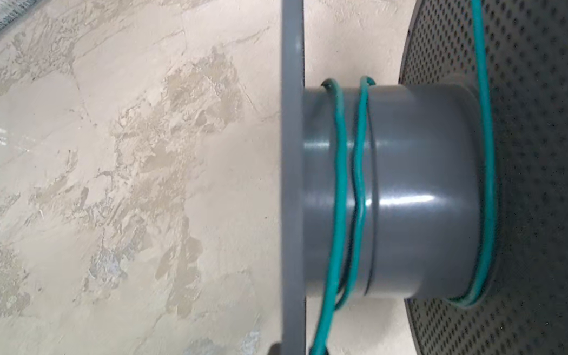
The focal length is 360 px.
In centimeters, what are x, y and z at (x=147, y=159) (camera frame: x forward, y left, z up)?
(34.5, 12.6, 1.7)

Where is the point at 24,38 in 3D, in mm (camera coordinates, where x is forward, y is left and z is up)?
(467, 324, 165)

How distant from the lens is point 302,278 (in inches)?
2.46

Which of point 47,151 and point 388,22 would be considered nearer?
point 388,22

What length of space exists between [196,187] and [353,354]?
17.4 centimetres

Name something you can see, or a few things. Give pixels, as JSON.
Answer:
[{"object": "grey plastic spool", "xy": [416, 193]}]

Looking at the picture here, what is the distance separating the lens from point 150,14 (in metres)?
0.387

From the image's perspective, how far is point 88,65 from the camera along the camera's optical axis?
407 millimetres

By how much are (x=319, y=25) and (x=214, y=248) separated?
0.637ft

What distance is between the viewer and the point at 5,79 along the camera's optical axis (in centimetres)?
46.2

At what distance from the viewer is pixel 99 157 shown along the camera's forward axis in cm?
36.9

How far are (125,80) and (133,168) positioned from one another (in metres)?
0.094

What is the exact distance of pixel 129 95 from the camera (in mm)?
373

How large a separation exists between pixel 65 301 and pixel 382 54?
0.342m

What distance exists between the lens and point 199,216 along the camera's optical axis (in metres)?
0.310

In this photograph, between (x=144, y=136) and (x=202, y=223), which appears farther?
(x=144, y=136)

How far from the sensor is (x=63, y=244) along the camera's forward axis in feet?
1.188

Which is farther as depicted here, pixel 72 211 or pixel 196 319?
pixel 72 211
